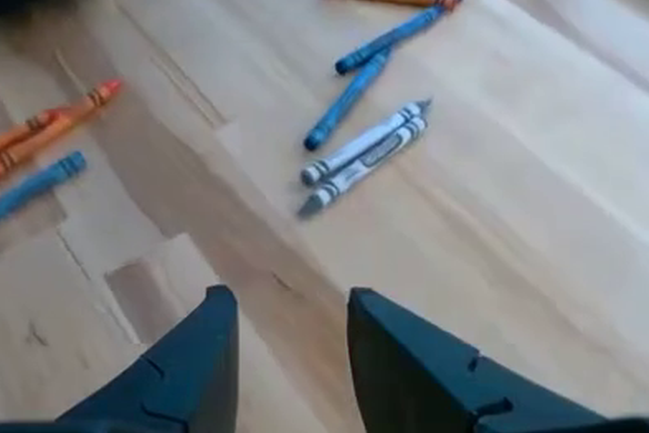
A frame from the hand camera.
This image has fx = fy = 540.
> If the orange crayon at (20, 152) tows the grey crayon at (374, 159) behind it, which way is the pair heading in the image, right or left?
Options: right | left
left
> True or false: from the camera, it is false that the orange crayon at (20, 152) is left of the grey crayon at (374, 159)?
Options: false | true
false
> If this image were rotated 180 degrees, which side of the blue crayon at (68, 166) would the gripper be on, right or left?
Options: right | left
left
